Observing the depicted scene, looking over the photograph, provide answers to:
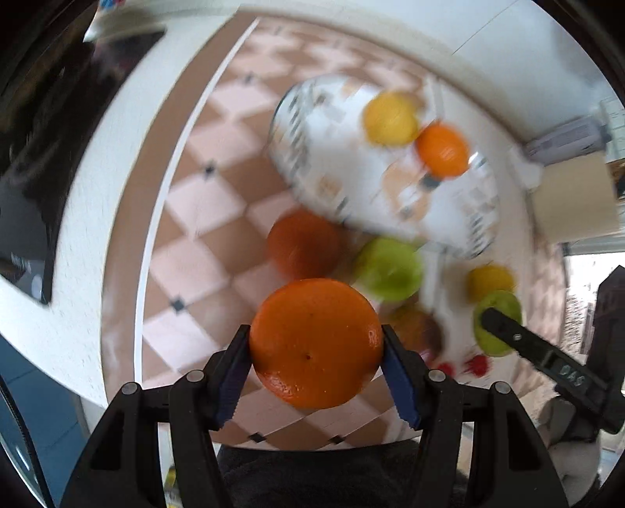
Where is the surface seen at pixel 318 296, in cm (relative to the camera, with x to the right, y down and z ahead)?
(0.2, 1.3, 9.8)

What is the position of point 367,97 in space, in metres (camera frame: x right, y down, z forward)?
(0.061, -0.192, 0.220)

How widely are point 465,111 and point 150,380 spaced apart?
1.855ft

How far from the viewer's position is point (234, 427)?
18.7cm

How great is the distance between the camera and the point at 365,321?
0.321ft

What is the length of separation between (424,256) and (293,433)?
232mm

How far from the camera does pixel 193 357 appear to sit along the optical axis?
0.184m

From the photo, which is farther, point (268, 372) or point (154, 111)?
point (154, 111)

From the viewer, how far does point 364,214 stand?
0.216 meters

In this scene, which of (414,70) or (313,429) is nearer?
(313,429)

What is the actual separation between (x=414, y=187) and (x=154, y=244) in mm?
264

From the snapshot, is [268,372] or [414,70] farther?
[414,70]

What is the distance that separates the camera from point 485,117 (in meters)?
0.299

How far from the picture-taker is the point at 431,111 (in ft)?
0.853

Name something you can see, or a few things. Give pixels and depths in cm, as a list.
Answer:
- orange [315,342]: 9.0 cm
- table [219,219]: 19.4 cm

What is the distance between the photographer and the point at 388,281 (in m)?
0.192

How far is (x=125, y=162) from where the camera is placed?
170 mm

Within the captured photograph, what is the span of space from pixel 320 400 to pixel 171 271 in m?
0.165
